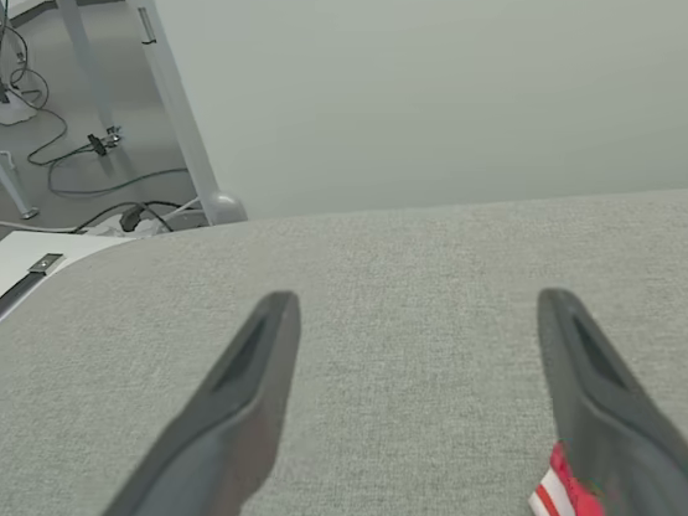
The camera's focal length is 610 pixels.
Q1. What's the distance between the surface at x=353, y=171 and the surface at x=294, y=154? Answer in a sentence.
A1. The segment joining the surface at x=353, y=171 and the surface at x=294, y=154 has a length of 6.8 cm.

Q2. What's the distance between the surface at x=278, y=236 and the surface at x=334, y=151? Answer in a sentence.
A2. The segment joining the surface at x=278, y=236 and the surface at x=334, y=151 has a length of 26.1 cm.

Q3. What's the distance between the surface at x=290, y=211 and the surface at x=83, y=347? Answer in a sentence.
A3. The segment joining the surface at x=290, y=211 and the surface at x=83, y=347 has a length of 38.6 cm.

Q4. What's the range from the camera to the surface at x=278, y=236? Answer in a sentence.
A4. By my estimate, the surface at x=278, y=236 is 42.2 cm from the camera.

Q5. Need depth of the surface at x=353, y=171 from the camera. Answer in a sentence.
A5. From the lens, the surface at x=353, y=171 is about 66.8 cm away.

